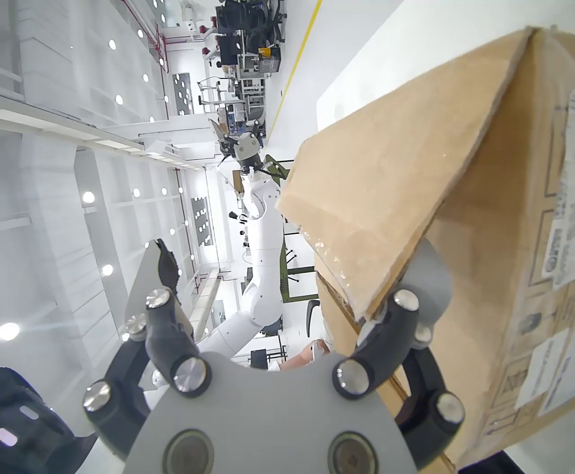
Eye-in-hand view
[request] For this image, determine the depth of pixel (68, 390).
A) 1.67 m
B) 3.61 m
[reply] B
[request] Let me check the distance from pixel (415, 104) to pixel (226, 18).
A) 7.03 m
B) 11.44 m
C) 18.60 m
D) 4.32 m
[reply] D
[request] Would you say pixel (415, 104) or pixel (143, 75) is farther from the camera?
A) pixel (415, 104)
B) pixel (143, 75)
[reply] B
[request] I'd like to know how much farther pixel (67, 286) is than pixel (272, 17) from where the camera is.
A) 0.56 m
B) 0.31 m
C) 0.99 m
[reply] C
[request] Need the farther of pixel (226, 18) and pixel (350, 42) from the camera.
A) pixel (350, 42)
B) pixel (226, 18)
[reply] B
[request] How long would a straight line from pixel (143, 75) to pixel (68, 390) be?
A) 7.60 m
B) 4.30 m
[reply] A
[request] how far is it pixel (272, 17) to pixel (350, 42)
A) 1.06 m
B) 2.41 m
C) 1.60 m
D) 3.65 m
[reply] B
